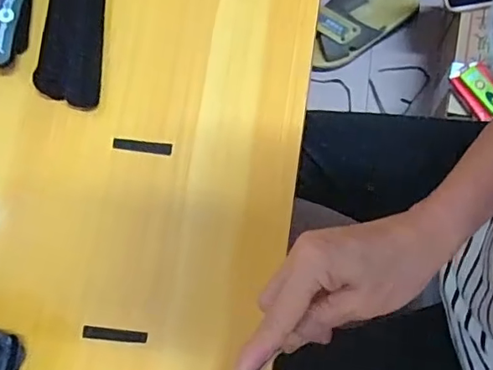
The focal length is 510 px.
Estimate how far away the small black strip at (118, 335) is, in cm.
42.0
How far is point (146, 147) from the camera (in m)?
0.448
